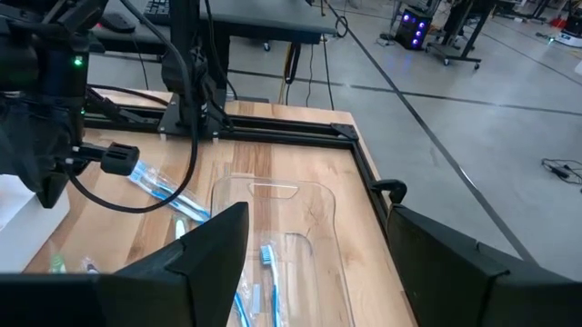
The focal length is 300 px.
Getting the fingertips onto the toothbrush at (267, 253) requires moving 46 millimetres to the left, 226 millimetres down and 273 millimetres forward.
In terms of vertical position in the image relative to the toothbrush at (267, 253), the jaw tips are further up.
